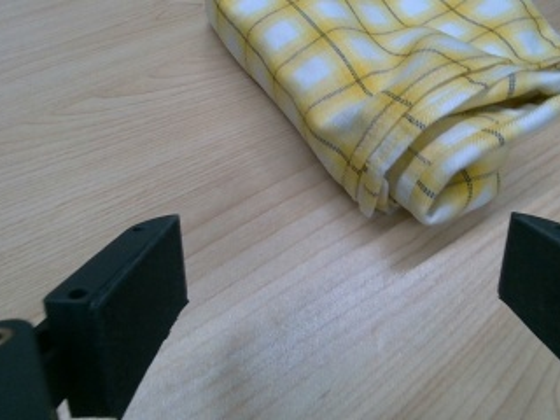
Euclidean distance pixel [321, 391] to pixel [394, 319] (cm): 4
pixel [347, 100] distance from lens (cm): 15
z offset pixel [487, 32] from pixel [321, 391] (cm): 4
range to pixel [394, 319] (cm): 14
